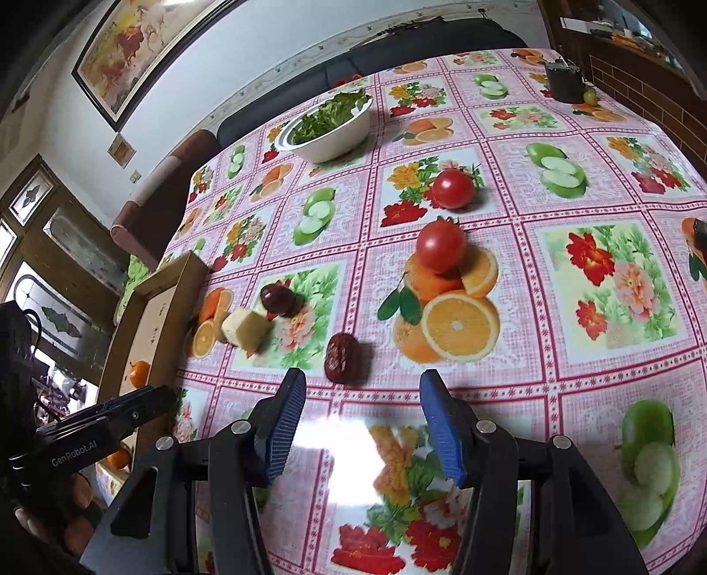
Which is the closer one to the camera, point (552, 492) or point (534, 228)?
point (552, 492)

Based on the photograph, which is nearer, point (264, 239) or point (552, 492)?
point (552, 492)

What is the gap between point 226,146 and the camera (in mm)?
1334

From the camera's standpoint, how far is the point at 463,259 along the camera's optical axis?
0.173 meters

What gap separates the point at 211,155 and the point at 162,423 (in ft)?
6.046

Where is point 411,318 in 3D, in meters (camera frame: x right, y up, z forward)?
(0.031, -0.009, 0.168)

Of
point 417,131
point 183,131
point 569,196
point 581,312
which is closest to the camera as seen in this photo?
point 581,312

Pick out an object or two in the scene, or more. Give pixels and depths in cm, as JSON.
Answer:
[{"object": "dried date", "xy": [341, 357], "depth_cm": 15.2}]

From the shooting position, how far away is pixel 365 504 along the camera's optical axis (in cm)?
11.6

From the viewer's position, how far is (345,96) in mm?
276

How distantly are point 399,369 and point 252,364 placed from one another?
122mm

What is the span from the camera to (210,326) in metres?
0.258

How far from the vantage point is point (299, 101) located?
1132mm

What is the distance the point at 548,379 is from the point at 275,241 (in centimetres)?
27.7

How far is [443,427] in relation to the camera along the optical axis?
0.083 m

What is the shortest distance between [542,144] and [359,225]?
0.682 feet

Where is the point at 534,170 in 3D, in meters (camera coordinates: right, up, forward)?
(0.152, 0.118, 0.183)

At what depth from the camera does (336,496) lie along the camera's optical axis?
12.5cm
